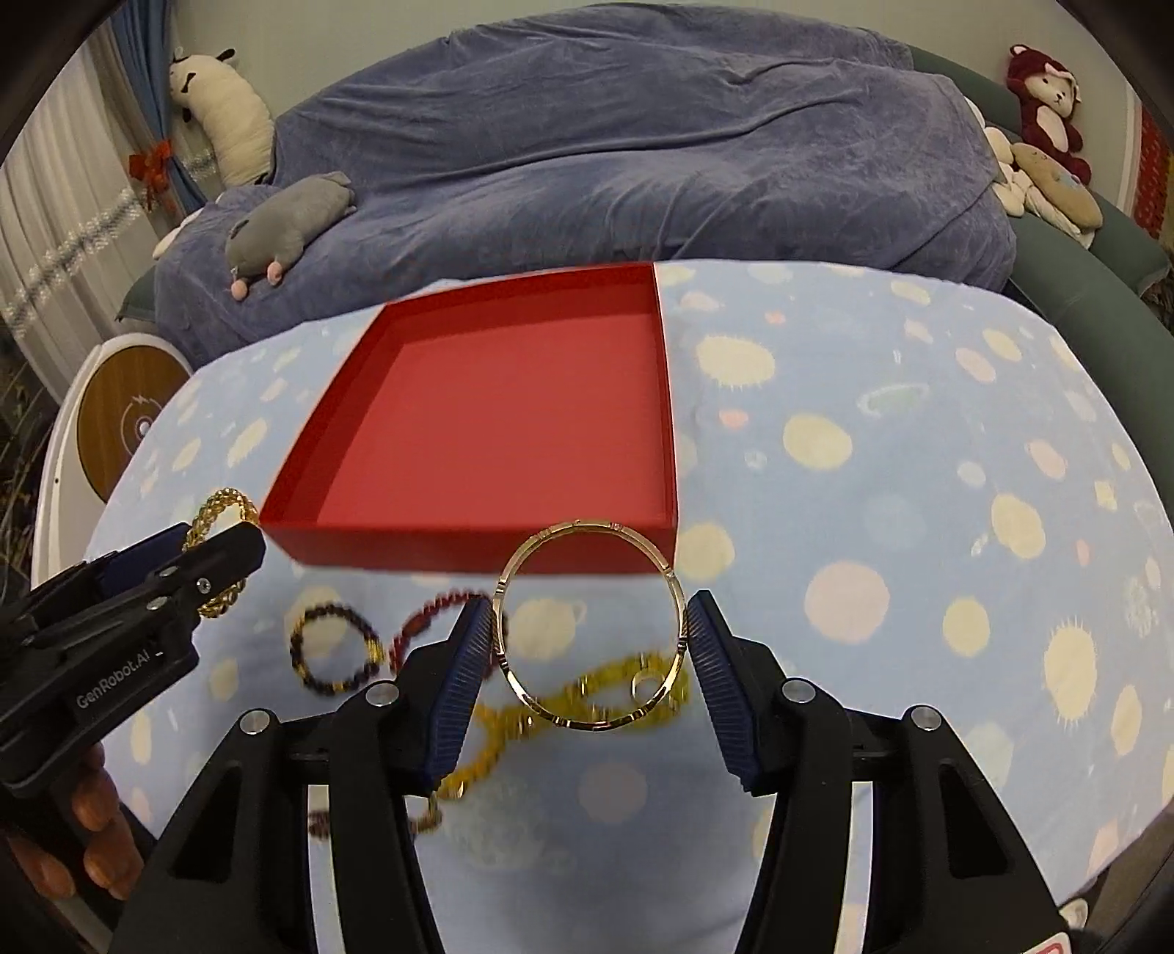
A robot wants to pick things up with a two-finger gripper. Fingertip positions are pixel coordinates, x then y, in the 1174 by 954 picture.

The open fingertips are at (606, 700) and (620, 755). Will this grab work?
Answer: Yes

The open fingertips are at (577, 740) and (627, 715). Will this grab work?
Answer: No

